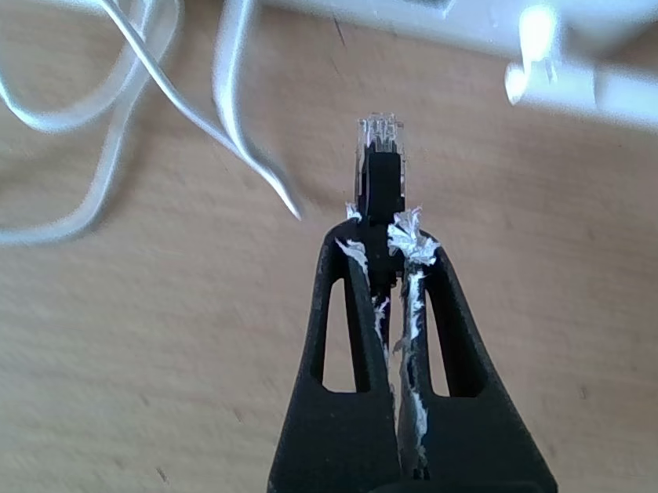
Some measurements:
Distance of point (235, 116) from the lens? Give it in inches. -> 6.8
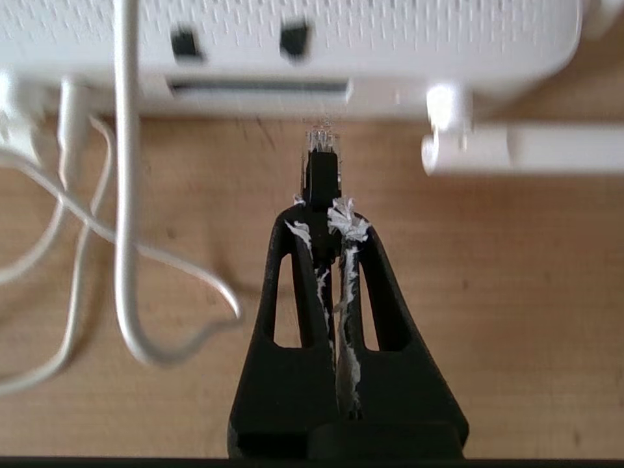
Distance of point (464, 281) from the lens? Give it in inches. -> 6.2
